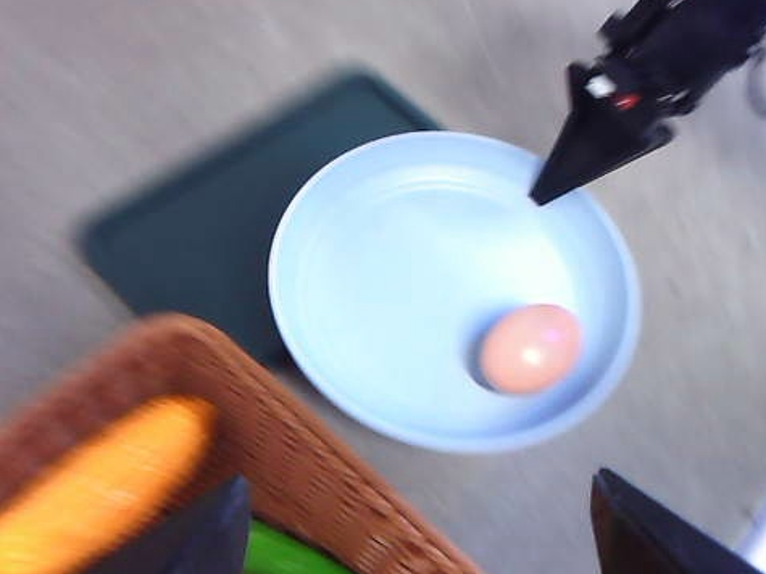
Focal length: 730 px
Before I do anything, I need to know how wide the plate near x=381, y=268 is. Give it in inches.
9
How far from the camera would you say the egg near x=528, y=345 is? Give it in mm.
432
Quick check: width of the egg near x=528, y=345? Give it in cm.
6
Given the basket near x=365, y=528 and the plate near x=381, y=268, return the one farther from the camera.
plate
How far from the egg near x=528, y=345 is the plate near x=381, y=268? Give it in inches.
4
